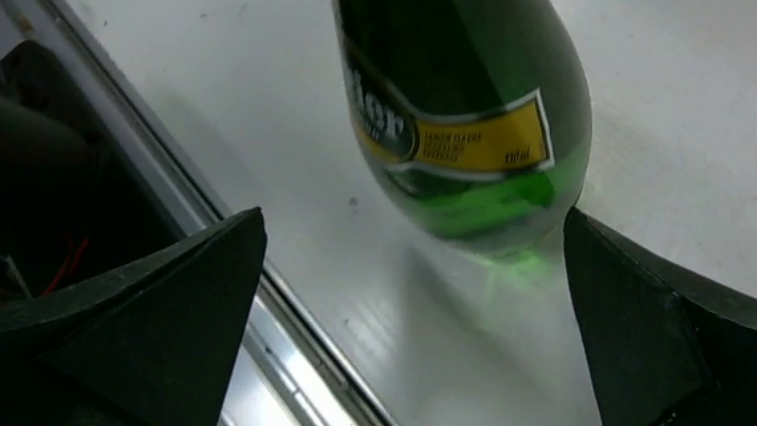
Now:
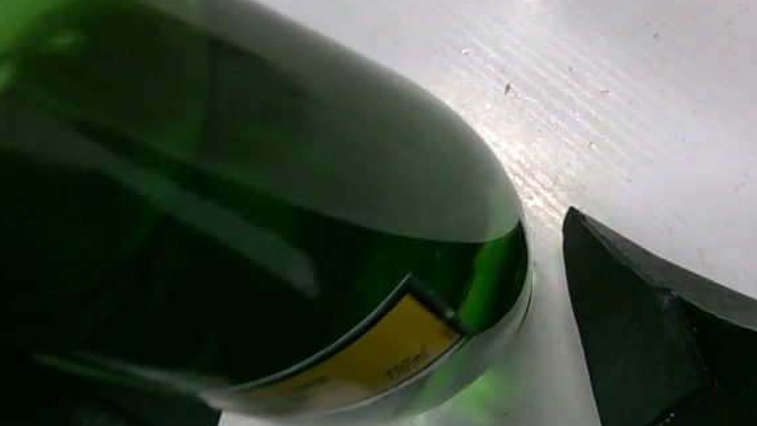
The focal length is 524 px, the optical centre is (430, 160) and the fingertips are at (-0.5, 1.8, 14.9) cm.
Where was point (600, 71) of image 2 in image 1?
[627, 19]
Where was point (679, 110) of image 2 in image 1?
[688, 49]
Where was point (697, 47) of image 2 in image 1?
[705, 2]
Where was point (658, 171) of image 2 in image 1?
[671, 94]
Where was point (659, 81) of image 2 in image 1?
[672, 27]
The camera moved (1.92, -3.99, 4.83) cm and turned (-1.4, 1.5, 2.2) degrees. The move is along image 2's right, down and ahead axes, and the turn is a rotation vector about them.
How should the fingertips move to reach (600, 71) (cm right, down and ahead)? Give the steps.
In image 1: (627, 19)
Lens distortion: small
Without the rotation = (627, 19) rotated by (1.4, -1.5, -2.2) degrees = (607, -1)
Disparity in y = -1 − 71 = -72 px
Pixels from centre = -1 − 160 = -161 px
Depth = (focal length × move down − pixels from centre × move ahead) ÷ disparity = (524 × (-3.99) − (-161) × 4.83) ÷ (-72) = (-2090.76 − (-777.63)) ÷ (-72) = -1313.13 ÷ (-72) = 18.2 cm
Right of the camera = (x − centre x) × depth ÷ focal length = (600 − 430) × 18.2 ÷ 524 = 5.9 cm
Down from the camera = (y − centre y) × depth ÷ focal length = (71 − 160) × 18.2 ÷ 524 = -3.1 cm
Offset = (right, down, depth) − fingertips = (5.9, -3.1, 18.2) − (-0.5, 1.8, 14.9) = (6.4, -4.9, 3.3) cm
Between the fingers? no
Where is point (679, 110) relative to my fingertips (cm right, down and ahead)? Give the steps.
In image 1: (688, 49)
Lens distortion: small
Without the rotation = (688, 49) rotated by (1.4, -1.5, -2.2) degrees = (668, 27)
Disparity in y = 27 − 110 = -83 px
Pixels from centre = 27 − 160 = -133 px
Depth = (focal length × move down − pixels from centre × move ahead) ÷ disparity = (524 × (-3.99) − (-133) × 4.83) ÷ (-83) = (-2090.76 − (-642.39)) ÷ (-83) = -1448.37 ÷ (-83) = 17.5 cm
Right of the camera = (x − centre x) × depth ÷ focal length = (679 − 430) × 17.5 ÷ 524 = 8.3 cm
Down from the camera = (y − centre y) × depth ÷ focal length = (110 − 160) × 17.5 ÷ 524 = -1.7 cm
Offset = (right, down, depth) − fingertips = (8.3, -1.7, 17.5) − (-0.5, 1.8, 14.9) = (8.8, -3.5, 2.6) cm
Between the fingers? no
